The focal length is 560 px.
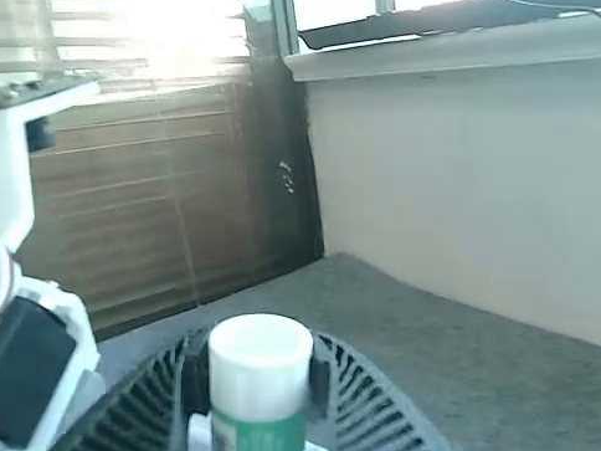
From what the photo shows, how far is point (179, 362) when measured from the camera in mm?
110

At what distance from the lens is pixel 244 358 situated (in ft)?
0.347

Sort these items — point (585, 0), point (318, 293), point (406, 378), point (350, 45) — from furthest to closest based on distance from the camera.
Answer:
point (318, 293) → point (350, 45) → point (406, 378) → point (585, 0)

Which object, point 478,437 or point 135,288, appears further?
point 135,288

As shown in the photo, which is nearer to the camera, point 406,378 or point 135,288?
point 406,378

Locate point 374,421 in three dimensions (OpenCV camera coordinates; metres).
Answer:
(0.013, 0.033, 0.095)

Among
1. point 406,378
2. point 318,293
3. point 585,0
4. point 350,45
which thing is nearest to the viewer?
point 585,0

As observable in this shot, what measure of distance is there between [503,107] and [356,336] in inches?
9.89

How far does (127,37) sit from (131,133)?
0.105 meters

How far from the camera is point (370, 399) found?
101mm

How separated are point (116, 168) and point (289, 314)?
26.2 cm

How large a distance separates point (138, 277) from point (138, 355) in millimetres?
131

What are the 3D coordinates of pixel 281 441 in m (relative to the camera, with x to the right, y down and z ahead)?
(-0.004, 0.043, 0.111)

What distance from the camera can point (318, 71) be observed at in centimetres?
65.1

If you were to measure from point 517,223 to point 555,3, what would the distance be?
0.645ft

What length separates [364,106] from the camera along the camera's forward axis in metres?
0.641

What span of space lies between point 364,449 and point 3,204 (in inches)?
4.40

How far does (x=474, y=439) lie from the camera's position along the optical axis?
39.1 centimetres

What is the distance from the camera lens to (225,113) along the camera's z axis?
2.322 ft

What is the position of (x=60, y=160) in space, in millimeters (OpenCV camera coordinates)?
(-263, -71, 610)

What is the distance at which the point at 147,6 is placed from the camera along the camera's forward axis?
0.637m

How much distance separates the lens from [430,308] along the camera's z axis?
592mm

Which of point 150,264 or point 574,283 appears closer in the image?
point 574,283
